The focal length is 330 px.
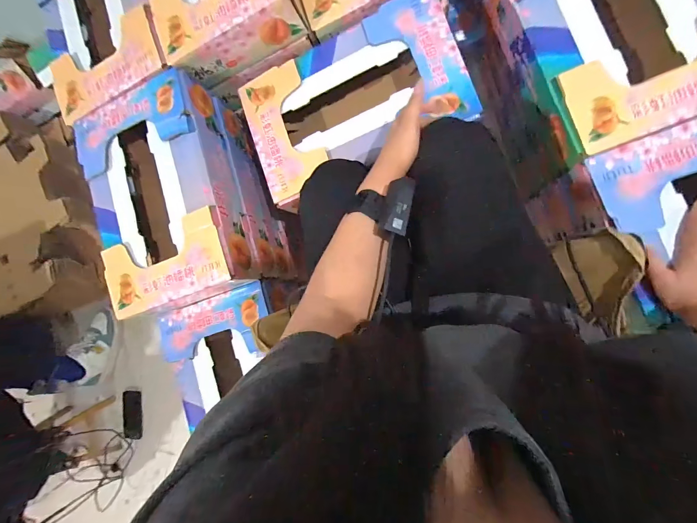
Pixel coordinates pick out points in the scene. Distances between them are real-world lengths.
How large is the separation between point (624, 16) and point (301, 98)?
1.797 feet

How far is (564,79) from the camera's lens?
486mm

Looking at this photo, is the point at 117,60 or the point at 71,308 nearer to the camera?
the point at 117,60

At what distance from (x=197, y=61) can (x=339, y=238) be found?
46.8cm

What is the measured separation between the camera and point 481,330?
0.951 feet

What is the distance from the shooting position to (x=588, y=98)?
47.9 cm

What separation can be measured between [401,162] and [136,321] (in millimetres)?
1074

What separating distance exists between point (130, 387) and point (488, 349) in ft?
4.185

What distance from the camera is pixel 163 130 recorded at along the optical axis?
56.9 cm

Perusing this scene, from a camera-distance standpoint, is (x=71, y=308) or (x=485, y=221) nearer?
(x=485, y=221)

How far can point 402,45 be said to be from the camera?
557 millimetres

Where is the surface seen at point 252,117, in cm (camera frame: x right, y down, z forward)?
(-18.7, -28.0, 63.3)

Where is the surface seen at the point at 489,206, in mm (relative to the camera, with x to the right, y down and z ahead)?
(189, -73, 435)

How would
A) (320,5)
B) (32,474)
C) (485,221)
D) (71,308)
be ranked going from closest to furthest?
(485,221) → (320,5) → (32,474) → (71,308)

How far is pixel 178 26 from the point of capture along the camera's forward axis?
56.9 centimetres

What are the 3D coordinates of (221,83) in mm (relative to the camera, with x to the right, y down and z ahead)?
(-258, -363, 662)

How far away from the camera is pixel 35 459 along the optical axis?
0.941 metres

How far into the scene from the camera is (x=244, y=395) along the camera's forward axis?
224 mm

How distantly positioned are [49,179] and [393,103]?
1101mm

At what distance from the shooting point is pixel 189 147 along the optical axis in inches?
22.10

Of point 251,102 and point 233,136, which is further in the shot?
point 233,136

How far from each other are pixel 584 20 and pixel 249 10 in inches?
20.55

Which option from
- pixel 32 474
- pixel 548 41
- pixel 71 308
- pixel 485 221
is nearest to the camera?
pixel 485 221
